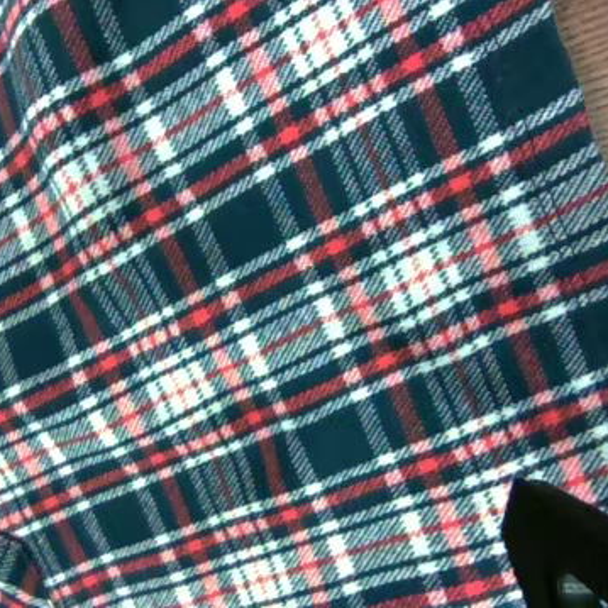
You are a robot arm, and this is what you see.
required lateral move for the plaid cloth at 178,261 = left
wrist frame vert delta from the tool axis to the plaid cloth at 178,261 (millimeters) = up: 9
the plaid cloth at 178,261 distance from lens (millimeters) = 179
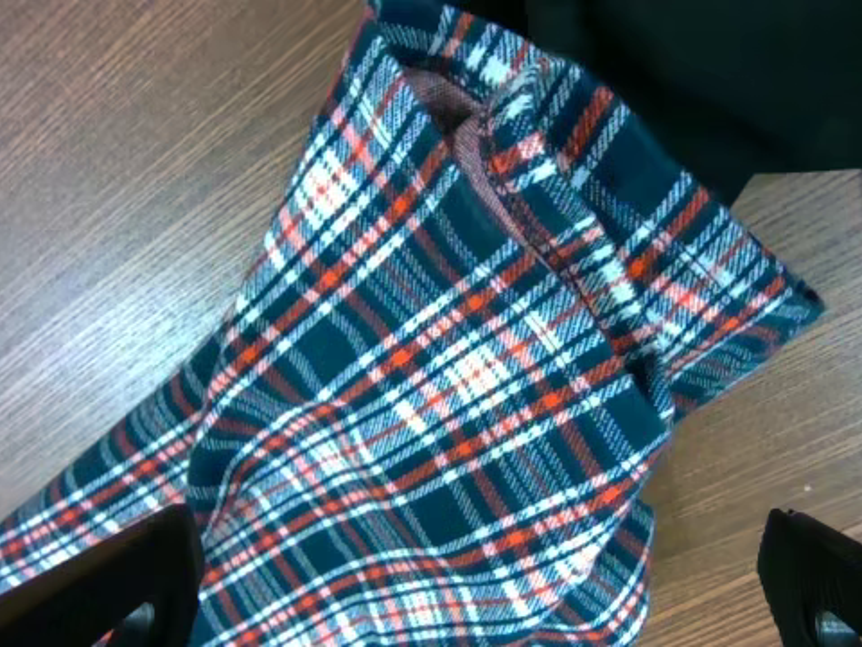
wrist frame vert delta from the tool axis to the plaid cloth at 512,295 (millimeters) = up: 10
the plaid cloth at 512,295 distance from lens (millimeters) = 164
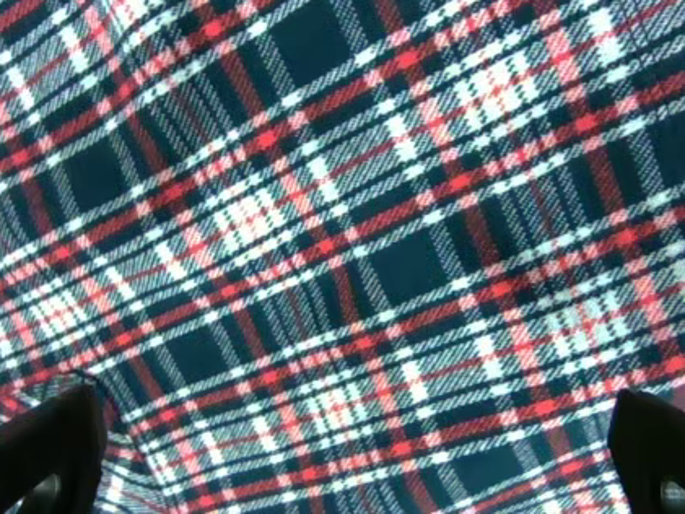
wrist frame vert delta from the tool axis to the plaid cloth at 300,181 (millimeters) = up: 13
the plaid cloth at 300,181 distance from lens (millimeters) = 167
